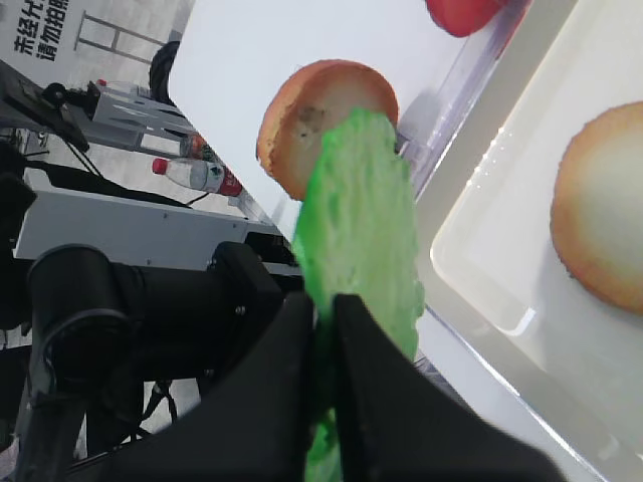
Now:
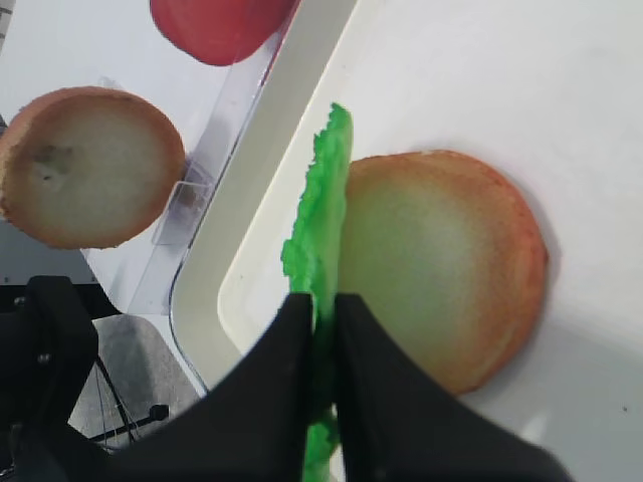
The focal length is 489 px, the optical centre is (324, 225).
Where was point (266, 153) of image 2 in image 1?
[494, 113]
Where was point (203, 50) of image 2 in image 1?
[451, 19]
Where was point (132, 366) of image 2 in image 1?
hidden
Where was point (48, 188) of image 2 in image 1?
[303, 144]
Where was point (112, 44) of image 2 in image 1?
[305, 37]
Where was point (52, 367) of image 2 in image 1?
[245, 317]
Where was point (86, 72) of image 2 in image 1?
[276, 64]
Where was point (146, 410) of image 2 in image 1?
hidden
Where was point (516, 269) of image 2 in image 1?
out of view
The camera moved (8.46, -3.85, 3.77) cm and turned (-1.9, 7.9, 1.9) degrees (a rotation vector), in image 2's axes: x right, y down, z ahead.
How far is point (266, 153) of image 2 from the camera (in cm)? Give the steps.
Match in image 1: (494, 113)
Lens distortion: small
With the camera's turn undone = (494, 113) rotated by (1.9, -7.9, -1.9) degrees = (419, 96)
Parallax in x = 419 − 266 = 153 px
Pixels from centre = 419 − 324 = 95 px
Depth = (focal length × move right − pixels from centre × move ahead) / parallax = (489 × 8.46 − 95 × 3.77) / 153 = (4136.94 − 358.15) / 153 = 3778.79 / 153 = 24.7 cm
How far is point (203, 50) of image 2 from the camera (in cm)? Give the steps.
Match in image 1: (451, 19)
Lens distortion: small
With the camera's turn undone = (451, 19) rotated by (1.9, -7.9, -1.9) degrees = (375, 2)
Parallax in x = 375 − 203 = 172 px
Pixels from centre = 375 − 324 = 51 px
Depth = (focal length × move right − pixels from centre × move ahead) / parallax = (489 × 8.46 − 51 × 3.77) / 172 = (4136.94 − 192.27) / 172 = 3944.67 / 172 = 22.9 cm
